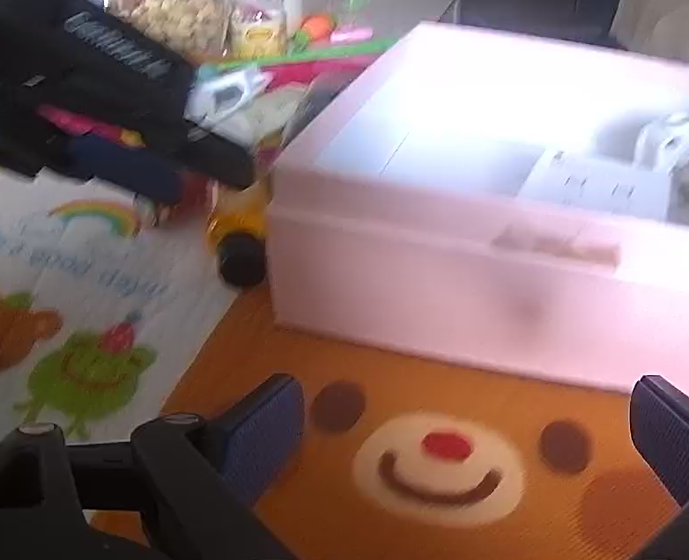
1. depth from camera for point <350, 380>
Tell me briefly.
23.3 cm, roughly.
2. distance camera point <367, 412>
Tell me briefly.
About 22.0 cm.
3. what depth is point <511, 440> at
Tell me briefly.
20.7 cm.
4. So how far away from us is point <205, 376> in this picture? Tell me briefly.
It's about 23.5 cm away.
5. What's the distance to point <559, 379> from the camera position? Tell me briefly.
I'd say 22.5 cm.
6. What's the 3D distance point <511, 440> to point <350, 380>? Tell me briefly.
Just about 6.0 cm.
